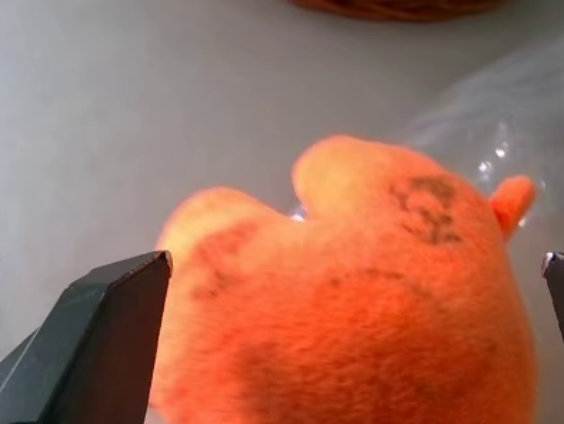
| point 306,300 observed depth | 113 millimeters. |
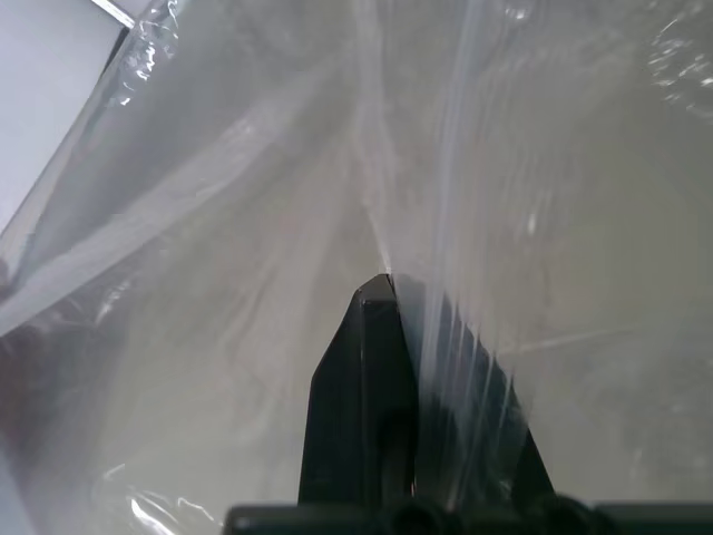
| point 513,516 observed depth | 54 millimeters. |
